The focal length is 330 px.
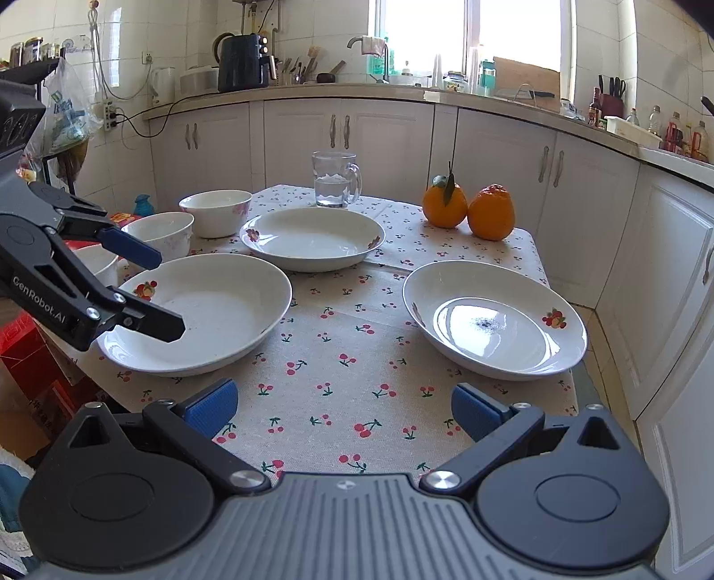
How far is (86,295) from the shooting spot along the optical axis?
0.13 metres

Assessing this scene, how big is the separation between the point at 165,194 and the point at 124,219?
1378 millimetres

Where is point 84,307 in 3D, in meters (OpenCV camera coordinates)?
(-0.120, 0.000, 0.118)

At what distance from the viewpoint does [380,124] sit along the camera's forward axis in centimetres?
116.4

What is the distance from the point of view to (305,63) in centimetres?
148.9

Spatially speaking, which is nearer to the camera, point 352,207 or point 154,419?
point 154,419

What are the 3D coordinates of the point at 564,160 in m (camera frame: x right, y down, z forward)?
(0.812, -0.542, 0.951)

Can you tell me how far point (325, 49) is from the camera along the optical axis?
4.751 ft

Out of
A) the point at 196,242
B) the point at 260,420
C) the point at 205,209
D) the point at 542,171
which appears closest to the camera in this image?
the point at 260,420

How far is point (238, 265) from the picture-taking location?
338 mm

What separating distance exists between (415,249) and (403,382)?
25.7 cm

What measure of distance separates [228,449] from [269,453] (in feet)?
0.09

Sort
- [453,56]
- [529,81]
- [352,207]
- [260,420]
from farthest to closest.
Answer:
[453,56]
[529,81]
[352,207]
[260,420]

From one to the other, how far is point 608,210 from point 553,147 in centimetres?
33.6

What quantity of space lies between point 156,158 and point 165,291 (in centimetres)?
185.9

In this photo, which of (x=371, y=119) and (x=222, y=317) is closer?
(x=222, y=317)

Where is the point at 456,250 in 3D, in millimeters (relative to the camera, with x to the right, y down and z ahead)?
(164, -83, 468)

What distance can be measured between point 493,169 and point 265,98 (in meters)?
1.00

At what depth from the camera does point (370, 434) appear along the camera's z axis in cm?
20.6

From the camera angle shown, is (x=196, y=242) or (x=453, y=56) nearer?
(x=196, y=242)

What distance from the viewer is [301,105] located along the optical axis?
122.6 cm

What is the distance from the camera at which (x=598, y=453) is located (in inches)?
2.05

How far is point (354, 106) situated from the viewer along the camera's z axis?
45.54 inches
